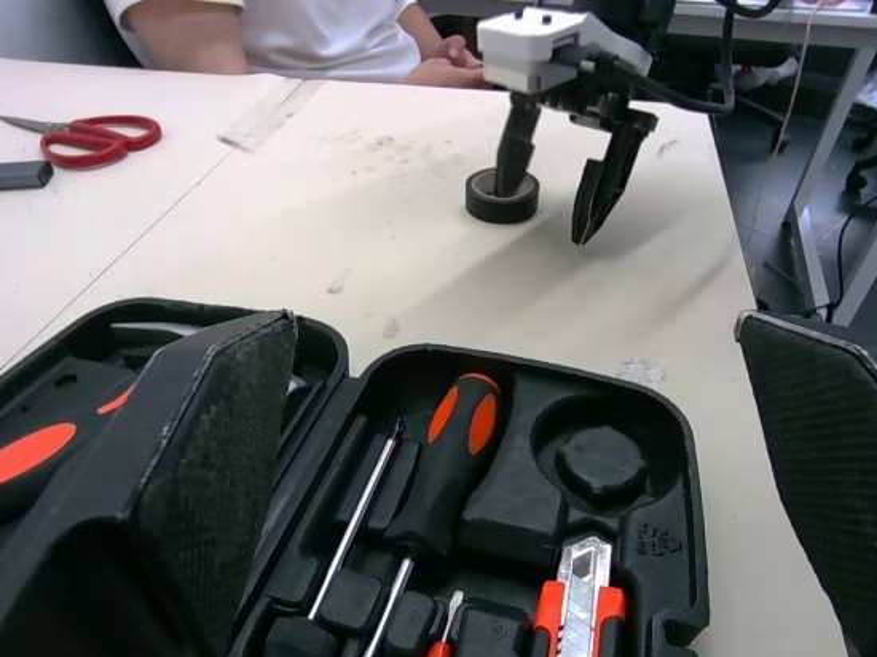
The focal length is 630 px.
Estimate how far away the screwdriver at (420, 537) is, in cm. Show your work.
Physical size ≈ 2.3 cm
Edge pixels: (389, 525), (448, 548)
Size in pixels = √((448 − 389)² + (548 − 525)²) = 63 px
Depth = focal length × physical size / size in pixels = 630 × 2.3 / 63 = 23.0 cm
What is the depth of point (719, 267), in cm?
40.1
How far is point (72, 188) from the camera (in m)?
0.46
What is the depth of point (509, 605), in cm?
20.6
